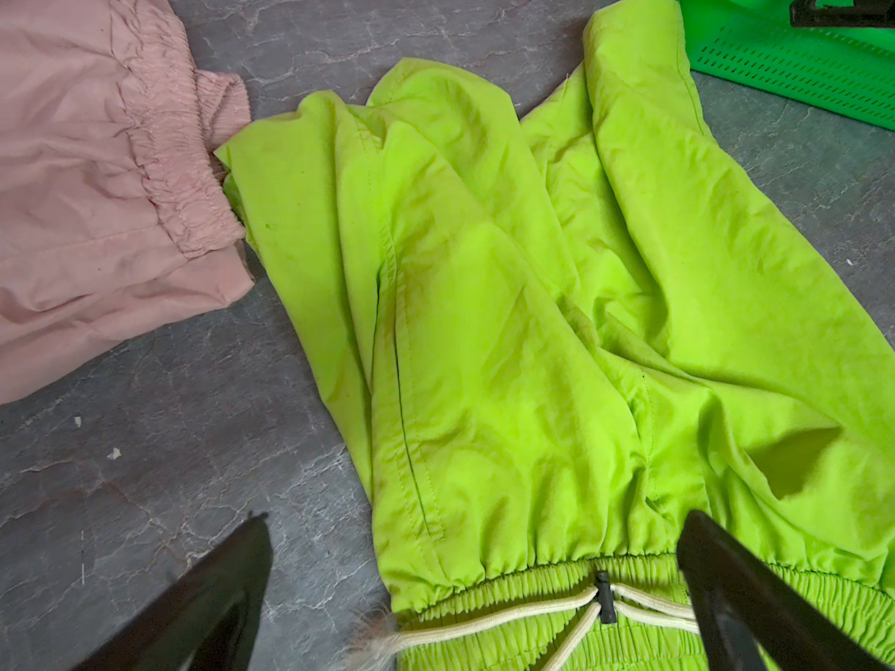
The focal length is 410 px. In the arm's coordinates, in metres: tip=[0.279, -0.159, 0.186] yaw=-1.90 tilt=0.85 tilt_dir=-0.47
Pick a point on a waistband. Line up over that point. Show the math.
Waistband: pixel (529, 579)
Going straight down, the gripper lands at: (429, 502)
Gap right in the picture: about 0.056 m
Gap up in the picture: about -0.038 m
Picture right, in the arm's axes = (cos(yaw), sin(yaw)) = (cos(-1.90), sin(-1.90)) = (-0.323, -0.946)
Picture up, in the arm's axes = (-sin(yaw), cos(yaw)) = (0.946, -0.323)
Move = gap right * picture right + gap up * picture up = 0.056 * (-0.323, -0.946) + (-0.038) * (0.946, -0.323) = (-0.054, -0.041) m
Goal = tip + move = (0.279, -0.159) + (-0.054, -0.041) = (0.225, -0.200) m
Length of the move = sqrt((-0.054)^2 + (-0.041)^2) = 0.068 m
Lined up before the move (within 0.02 m)? 0.068 >= 0.02, so no
